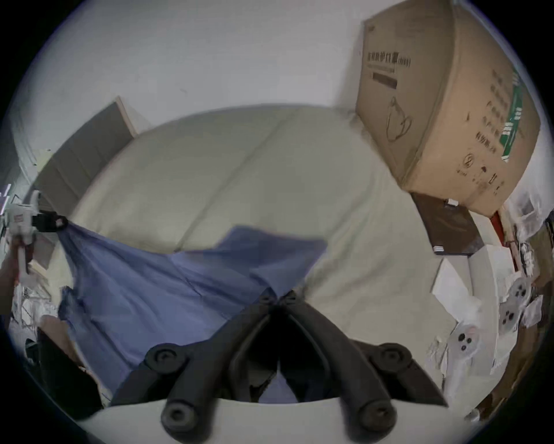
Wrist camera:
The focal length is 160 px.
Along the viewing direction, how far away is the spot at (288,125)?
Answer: 493 mm.
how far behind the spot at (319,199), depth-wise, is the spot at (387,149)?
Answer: 68 mm.
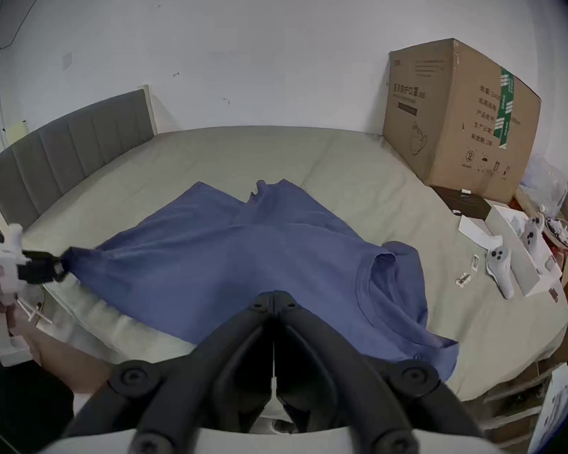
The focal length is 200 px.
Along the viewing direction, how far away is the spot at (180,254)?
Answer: 326 mm.
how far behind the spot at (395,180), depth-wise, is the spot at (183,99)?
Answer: 436 mm.
